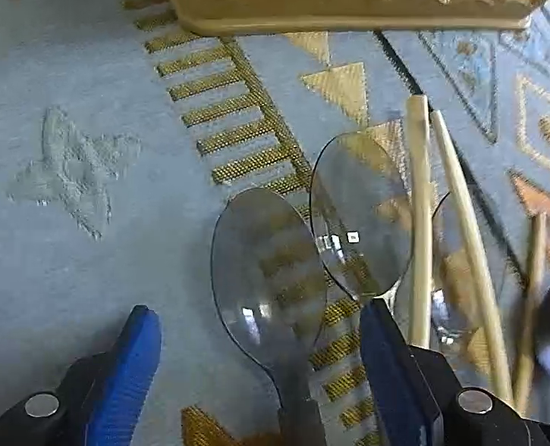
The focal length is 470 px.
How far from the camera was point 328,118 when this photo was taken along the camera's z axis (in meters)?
0.161

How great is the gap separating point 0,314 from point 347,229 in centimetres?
11.2

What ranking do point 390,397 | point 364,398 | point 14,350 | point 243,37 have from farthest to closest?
point 243,37
point 364,398
point 14,350
point 390,397

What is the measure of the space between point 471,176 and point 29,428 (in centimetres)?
16.7

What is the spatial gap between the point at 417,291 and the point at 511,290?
48 millimetres

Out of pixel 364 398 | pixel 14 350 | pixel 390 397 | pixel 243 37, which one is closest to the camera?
pixel 390 397

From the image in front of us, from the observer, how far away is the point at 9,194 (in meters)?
0.127

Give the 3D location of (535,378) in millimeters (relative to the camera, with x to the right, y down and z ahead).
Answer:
(102, 62, 155)

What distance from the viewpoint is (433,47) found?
18.5cm

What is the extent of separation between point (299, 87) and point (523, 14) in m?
0.136

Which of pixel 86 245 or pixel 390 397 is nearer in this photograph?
pixel 390 397

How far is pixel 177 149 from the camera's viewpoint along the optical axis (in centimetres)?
14.5

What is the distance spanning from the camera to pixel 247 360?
0.133 meters

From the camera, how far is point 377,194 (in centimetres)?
15.8

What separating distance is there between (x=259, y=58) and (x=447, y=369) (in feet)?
0.401

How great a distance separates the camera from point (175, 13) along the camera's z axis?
15.7cm

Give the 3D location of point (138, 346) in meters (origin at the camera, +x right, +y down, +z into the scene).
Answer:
(-0.032, 0.030, 0.105)

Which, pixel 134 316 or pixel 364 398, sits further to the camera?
pixel 364 398

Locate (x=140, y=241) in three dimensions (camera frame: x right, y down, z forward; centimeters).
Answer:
(-4.0, 0.6, 13.4)

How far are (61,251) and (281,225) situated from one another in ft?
0.224

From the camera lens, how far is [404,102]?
172 millimetres

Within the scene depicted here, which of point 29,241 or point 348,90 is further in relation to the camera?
point 348,90

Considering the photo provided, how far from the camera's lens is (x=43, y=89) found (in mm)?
138
